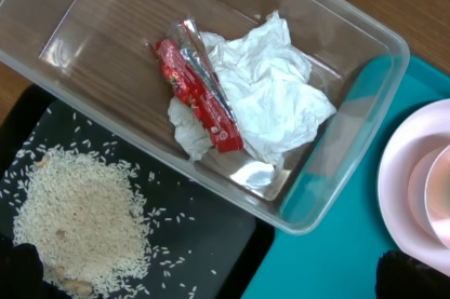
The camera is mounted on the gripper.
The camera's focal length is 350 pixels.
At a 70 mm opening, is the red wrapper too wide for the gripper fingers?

no

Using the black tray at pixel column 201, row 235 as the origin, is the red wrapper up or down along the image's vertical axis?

up

